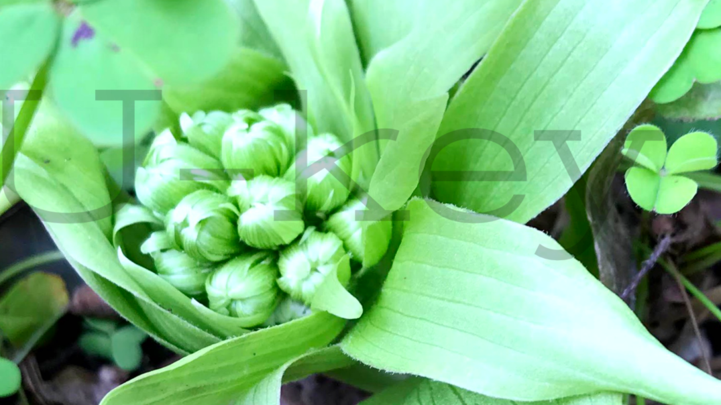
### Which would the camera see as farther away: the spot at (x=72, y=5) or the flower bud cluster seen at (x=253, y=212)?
the flower bud cluster seen at (x=253, y=212)

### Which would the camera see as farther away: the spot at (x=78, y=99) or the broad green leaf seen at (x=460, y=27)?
the broad green leaf seen at (x=460, y=27)

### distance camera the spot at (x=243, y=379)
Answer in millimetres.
131 mm

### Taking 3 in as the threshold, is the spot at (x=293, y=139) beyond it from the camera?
yes

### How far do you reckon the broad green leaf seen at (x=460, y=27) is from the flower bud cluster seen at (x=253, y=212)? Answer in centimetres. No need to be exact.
4 cm

